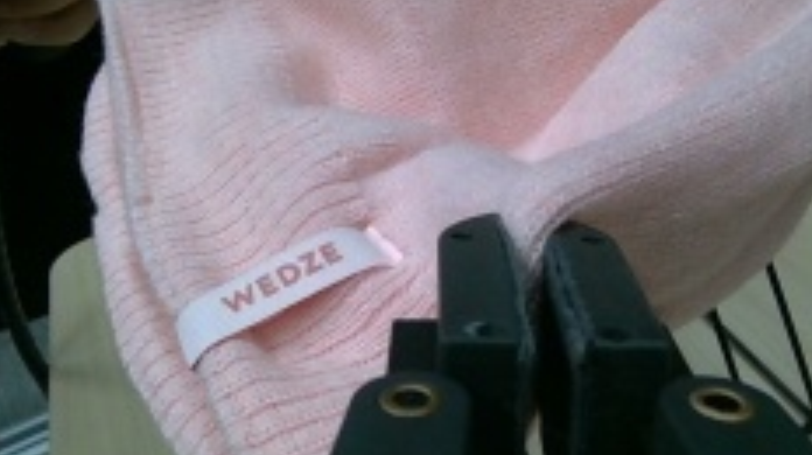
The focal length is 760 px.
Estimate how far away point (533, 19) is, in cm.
18.4
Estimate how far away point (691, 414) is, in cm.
6.7
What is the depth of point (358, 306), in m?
0.140
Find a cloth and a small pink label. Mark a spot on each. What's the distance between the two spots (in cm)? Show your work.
Cloth: pixel (544, 36), depth ≈ 18.3 cm
Small pink label: pixel (334, 253), depth ≈ 14.6 cm
Difference across the image ≈ 6.8 cm
Depth difference = 18.3 - 14.6 = 3.7 cm
Straight-line distance = sqrt(difference across the image^2 + depth difference^2) = sqrt(6.8^2 + 3.7^2) = 7.7 cm
